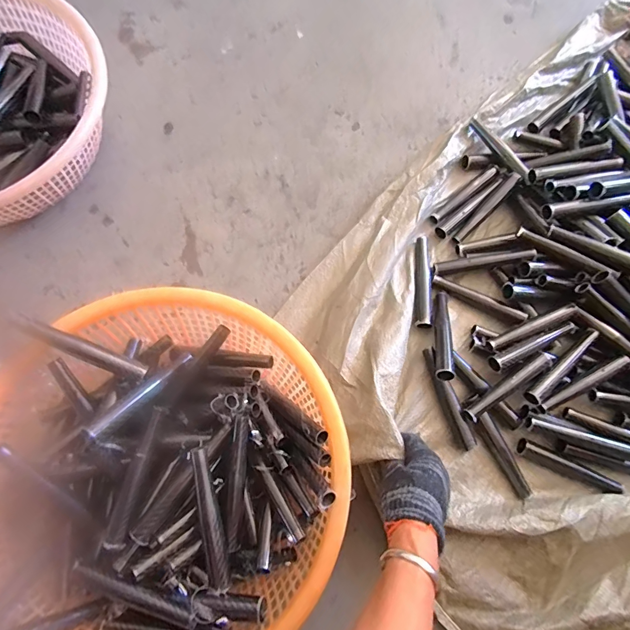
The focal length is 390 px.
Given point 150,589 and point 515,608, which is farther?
point 515,608

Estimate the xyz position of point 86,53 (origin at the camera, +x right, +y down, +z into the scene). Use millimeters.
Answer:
(-344, -394, 590)

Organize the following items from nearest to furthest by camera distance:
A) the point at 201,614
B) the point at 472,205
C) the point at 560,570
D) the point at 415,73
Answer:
the point at 201,614 < the point at 560,570 < the point at 472,205 < the point at 415,73

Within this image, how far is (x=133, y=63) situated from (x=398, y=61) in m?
0.482

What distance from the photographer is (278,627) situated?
0.380 m

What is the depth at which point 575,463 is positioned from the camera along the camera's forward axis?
0.556 meters

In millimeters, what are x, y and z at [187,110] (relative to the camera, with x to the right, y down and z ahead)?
(-222, -358, 685)

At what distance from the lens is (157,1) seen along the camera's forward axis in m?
0.746

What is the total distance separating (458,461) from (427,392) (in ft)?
0.328

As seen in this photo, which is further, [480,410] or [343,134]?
[343,134]

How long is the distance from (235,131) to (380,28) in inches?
14.40

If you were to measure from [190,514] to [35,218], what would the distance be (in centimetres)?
51.3

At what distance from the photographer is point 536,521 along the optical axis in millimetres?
493

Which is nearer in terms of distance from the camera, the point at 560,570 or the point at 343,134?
the point at 560,570

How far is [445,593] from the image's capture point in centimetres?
49.5

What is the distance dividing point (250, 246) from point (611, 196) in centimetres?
54.8

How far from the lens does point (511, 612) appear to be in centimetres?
49.5

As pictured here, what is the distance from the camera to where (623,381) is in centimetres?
56.1

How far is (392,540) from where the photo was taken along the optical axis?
0.376 metres

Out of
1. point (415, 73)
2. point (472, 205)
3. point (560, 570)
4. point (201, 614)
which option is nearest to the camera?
point (201, 614)

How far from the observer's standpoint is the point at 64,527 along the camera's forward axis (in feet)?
1.452

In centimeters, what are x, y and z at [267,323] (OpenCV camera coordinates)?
(-5.6, 1.0, 46.3)

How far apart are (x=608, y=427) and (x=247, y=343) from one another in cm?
51.8
